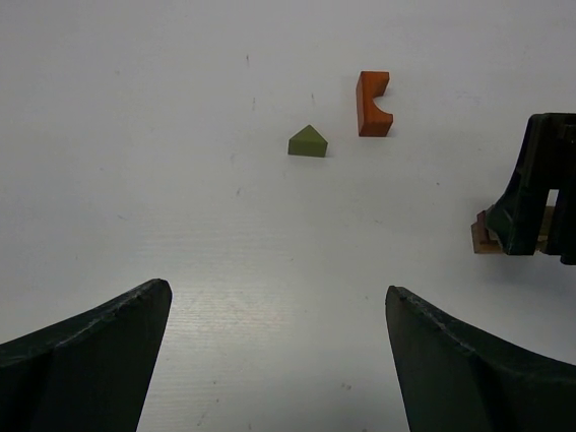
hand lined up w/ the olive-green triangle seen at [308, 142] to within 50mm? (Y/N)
N.
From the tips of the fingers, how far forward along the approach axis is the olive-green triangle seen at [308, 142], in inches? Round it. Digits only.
10
